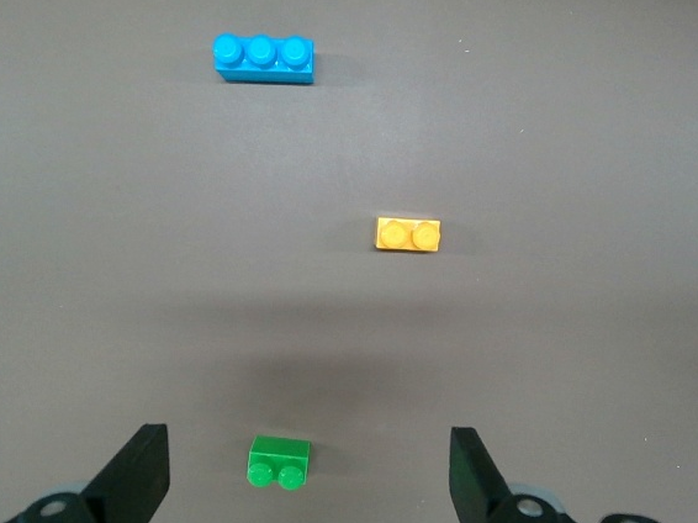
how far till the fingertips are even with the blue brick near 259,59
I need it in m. 0.306 m
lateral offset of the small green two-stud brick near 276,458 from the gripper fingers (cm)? 5.8 cm to the left
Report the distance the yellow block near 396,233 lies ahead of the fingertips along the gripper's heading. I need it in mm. 313 mm
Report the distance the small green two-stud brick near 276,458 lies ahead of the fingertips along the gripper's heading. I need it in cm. 32.2 cm
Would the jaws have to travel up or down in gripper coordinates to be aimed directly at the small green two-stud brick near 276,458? down
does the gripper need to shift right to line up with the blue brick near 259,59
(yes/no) no
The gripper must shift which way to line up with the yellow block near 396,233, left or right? right
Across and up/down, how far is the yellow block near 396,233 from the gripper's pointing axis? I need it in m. 0.064 m to the right; 0.058 m up
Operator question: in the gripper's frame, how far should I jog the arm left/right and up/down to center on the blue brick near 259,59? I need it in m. 0.068 m to the left; 0.222 m up
